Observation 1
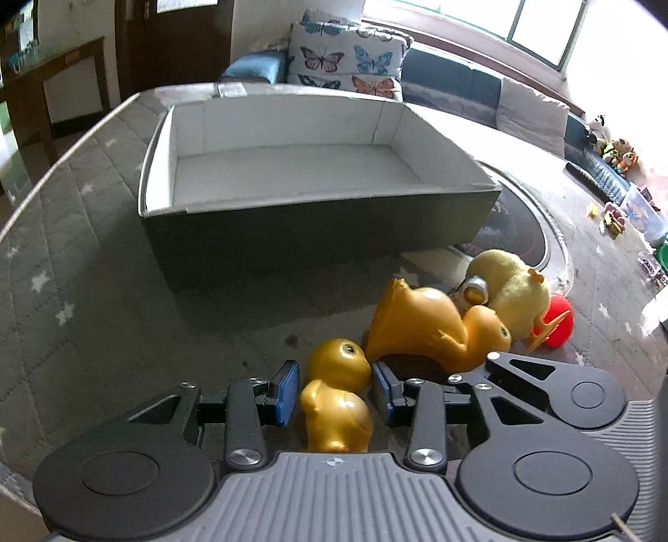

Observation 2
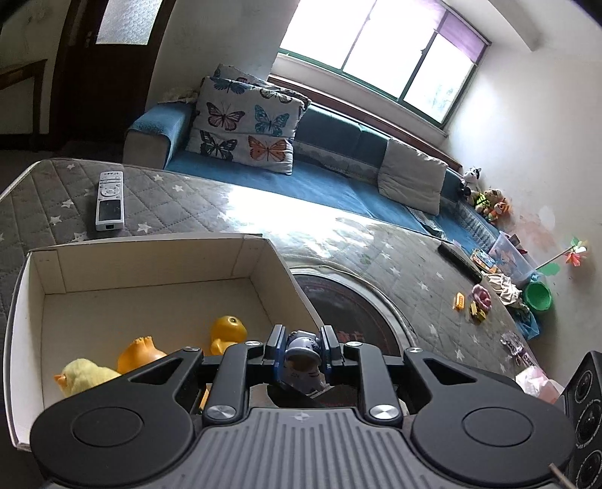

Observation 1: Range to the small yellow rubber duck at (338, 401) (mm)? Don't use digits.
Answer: One hundred thirty-five millimetres.
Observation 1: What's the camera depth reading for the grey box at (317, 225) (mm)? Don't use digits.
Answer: One hundred ninety-two millimetres.
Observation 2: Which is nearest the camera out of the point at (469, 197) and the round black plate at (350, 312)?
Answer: The round black plate at (350, 312).
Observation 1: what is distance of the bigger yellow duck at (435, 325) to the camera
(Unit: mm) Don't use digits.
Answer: One hundred sixty-five millimetres.
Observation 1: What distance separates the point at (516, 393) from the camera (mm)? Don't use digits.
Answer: One hundred thirty-six millimetres.
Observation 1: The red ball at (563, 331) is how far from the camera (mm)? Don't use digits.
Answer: Two hundred twenty-two millimetres.
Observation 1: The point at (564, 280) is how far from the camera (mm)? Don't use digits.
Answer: Two hundred ninety-five millimetres.
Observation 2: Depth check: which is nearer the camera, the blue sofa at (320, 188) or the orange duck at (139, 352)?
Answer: The orange duck.
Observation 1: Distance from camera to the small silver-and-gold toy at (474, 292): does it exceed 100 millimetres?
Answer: Yes.
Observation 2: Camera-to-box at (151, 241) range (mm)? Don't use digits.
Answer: Two hundred forty-seven millimetres.
